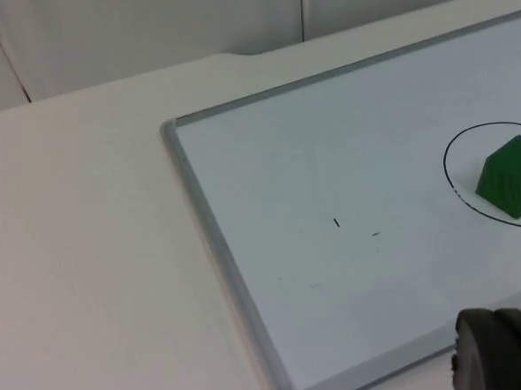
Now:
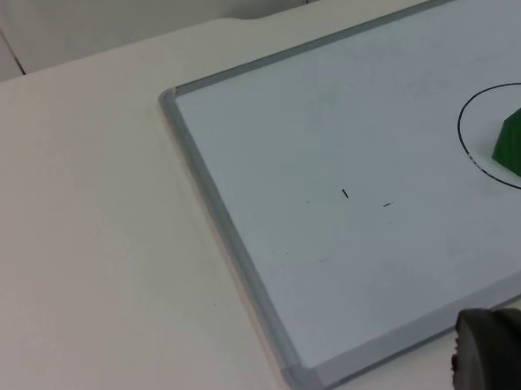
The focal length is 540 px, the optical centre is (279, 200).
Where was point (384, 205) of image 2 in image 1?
[373, 235]
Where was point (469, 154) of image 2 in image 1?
[454, 188]
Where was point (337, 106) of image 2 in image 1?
[330, 139]
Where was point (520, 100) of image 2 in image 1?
[502, 138]
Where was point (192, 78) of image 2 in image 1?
[192, 109]
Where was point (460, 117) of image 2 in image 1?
[446, 153]
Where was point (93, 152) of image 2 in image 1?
[95, 178]
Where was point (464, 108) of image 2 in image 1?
[449, 144]
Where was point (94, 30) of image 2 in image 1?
[100, 62]
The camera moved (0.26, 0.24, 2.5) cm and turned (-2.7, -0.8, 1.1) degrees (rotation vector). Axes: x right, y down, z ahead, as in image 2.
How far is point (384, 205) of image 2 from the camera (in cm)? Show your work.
Match in image 1: (373, 235)
Lens distortion: small
Corrected for the turn = (373, 235) rotated by (2.7, 0.8, -1.1) degrees = (381, 208)
Disparity in x = 381 - 384 = -3 px, too small to triangulate
Depth ≈ 49.4 cm
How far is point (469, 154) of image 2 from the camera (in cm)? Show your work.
Match in image 1: (454, 188)
Lens distortion: small
Corrected for the turn = (454, 188) rotated by (2.7, 0.8, -1.1) degrees = (462, 159)
Disparity in x = 462 - 469 = -7 px, too small to triangulate
Depth ≈ 52.3 cm
